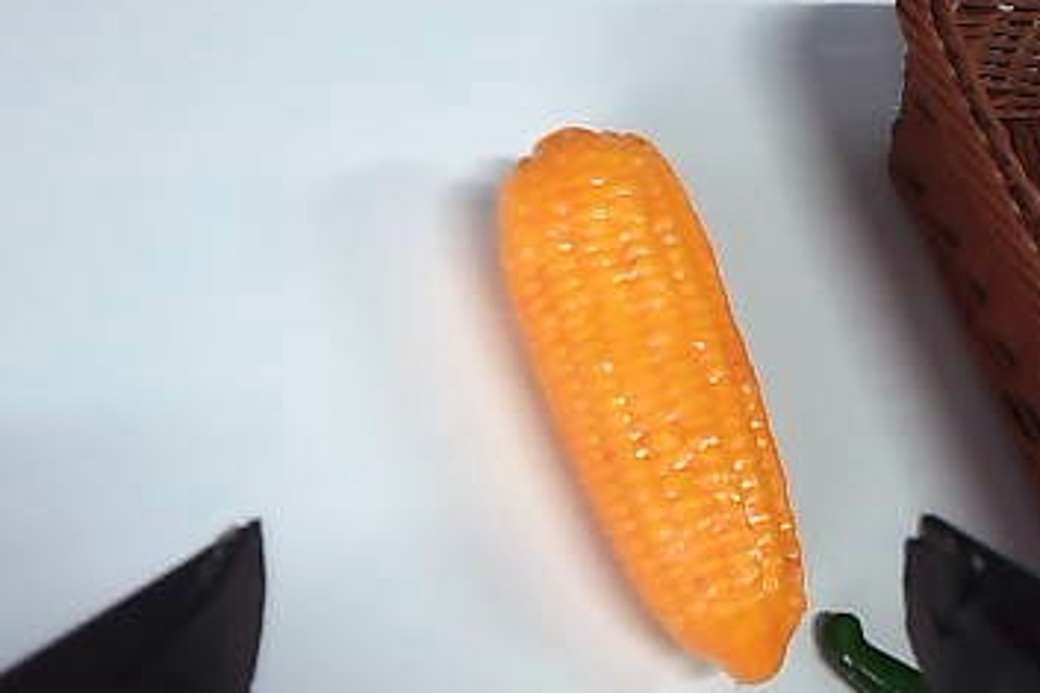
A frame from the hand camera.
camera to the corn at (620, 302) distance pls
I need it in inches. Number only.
12.1
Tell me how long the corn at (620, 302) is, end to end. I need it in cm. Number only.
13.6
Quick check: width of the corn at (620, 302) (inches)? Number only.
1.8
